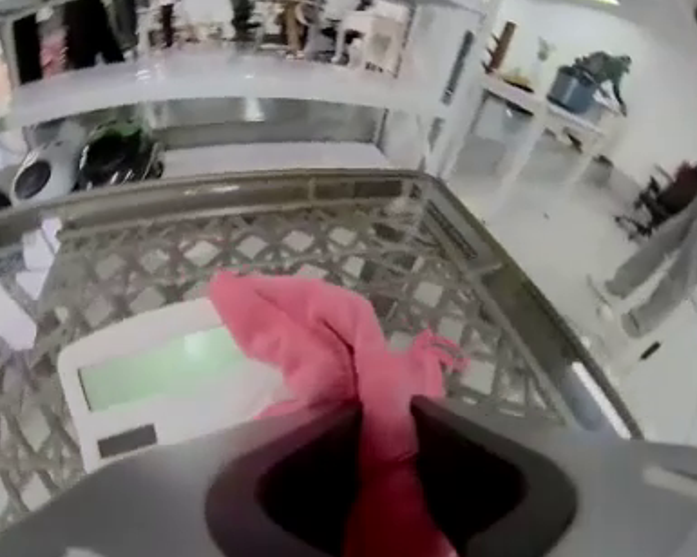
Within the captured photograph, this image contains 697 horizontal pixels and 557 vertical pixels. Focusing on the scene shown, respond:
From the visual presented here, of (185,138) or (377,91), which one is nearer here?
(377,91)

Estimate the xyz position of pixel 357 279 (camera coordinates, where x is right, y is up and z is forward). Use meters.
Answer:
(0.007, -0.001, 0.221)

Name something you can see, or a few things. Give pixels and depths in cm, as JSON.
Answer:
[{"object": "white rectangular plastic calculator", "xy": [162, 378], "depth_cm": 10.6}, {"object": "crumpled pink fabric cloth", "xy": [317, 342], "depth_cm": 11.6}]

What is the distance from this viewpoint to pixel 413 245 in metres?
0.257

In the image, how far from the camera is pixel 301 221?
0.259 metres

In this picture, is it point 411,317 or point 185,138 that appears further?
point 185,138

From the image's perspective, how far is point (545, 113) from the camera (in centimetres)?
96.6

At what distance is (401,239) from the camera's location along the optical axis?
261mm

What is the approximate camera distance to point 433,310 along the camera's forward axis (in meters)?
0.209

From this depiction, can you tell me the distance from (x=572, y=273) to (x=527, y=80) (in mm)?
1213

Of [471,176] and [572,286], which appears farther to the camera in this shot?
[471,176]

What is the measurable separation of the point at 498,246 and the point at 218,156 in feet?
4.529

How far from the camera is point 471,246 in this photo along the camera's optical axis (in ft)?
0.862

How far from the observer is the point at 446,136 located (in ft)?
3.247

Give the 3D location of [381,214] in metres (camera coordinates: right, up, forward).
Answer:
(0.034, 0.069, 0.283)

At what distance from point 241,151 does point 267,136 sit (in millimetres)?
192

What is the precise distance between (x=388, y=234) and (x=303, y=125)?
4.807 ft

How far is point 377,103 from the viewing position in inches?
33.57
